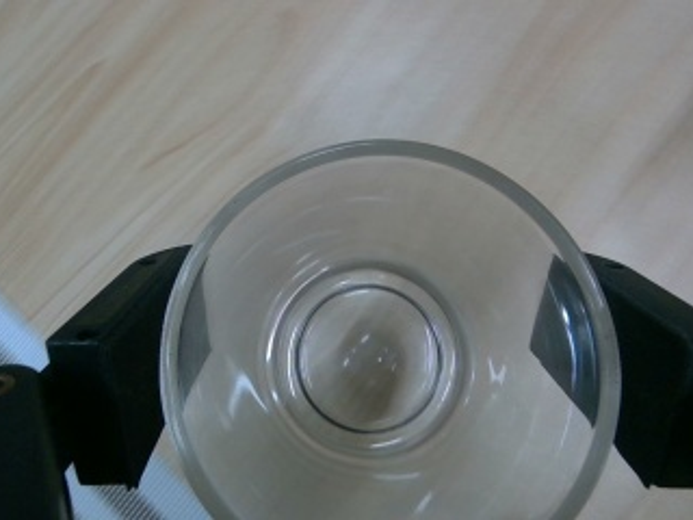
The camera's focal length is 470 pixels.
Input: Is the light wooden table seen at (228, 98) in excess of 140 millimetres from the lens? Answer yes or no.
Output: Yes
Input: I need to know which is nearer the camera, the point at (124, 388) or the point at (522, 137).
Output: The point at (124, 388)
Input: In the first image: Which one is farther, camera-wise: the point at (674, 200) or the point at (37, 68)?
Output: The point at (37, 68)
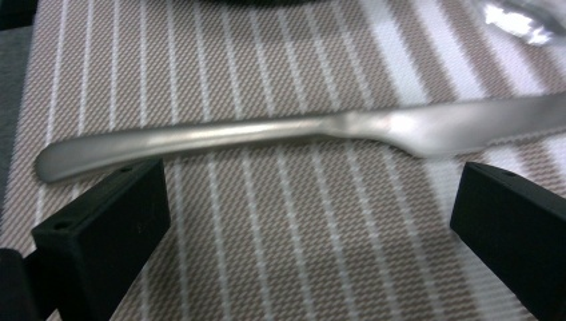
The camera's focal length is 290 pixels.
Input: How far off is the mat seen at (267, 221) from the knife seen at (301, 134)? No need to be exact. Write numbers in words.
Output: Thirty-three millimetres
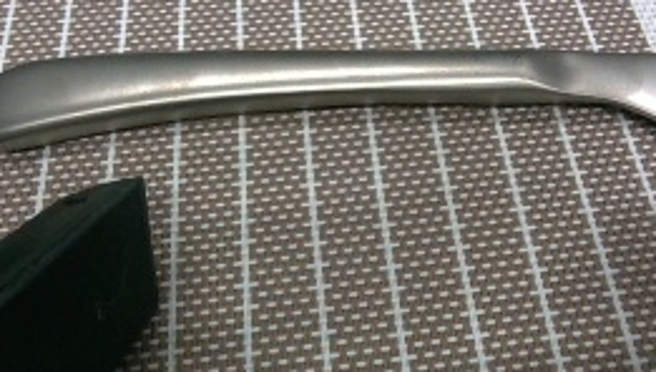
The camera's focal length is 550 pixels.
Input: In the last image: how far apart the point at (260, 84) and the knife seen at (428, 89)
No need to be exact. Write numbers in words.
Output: Thirty-three millimetres
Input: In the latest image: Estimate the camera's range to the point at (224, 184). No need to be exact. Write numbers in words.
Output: One hundred four millimetres
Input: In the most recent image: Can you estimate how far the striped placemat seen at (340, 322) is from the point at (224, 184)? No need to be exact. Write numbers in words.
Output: Thirty-four millimetres
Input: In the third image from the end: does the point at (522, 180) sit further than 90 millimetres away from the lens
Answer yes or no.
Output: Yes
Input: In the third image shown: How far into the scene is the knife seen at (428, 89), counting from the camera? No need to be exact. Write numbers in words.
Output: One hundred six millimetres
